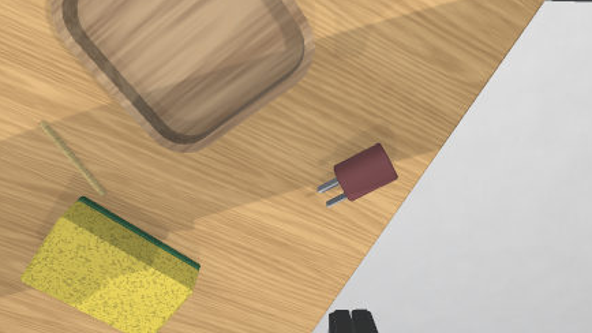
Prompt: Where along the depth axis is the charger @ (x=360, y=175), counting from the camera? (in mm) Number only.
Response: 239

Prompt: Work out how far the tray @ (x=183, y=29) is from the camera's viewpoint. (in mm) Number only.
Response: 223

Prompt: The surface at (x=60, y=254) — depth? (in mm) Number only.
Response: 250

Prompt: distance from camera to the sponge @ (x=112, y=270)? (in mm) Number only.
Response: 256

